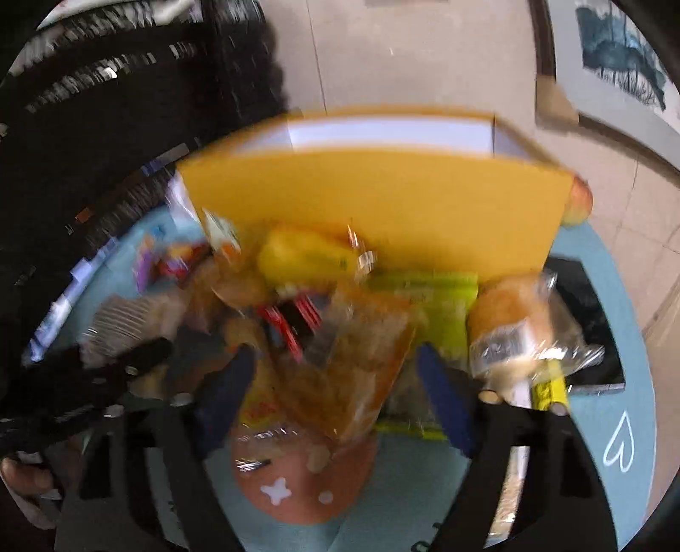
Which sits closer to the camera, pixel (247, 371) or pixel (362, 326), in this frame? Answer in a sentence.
Between pixel (247, 371) and pixel (362, 326), the one that comes first in depth is pixel (247, 371).
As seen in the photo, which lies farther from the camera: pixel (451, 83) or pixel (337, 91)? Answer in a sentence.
Of pixel (451, 83) and pixel (337, 91), the camera is farther from pixel (337, 91).
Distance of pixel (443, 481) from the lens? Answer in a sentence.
Measured from the camera, pixel (443, 481) is 4.1 inches away.
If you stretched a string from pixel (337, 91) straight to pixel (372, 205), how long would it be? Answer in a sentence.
The straight-line distance between pixel (337, 91) and pixel (372, 205) is 18.9 inches.
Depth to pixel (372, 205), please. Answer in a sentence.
From the lens, pixel (372, 205) is about 6.7 inches away.
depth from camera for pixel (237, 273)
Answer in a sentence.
The camera is separated from pixel (237, 273) by 7.0 inches.
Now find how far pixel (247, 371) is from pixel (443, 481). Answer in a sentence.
Going straight from pixel (443, 481) to pixel (247, 371) covers 4.9 inches.
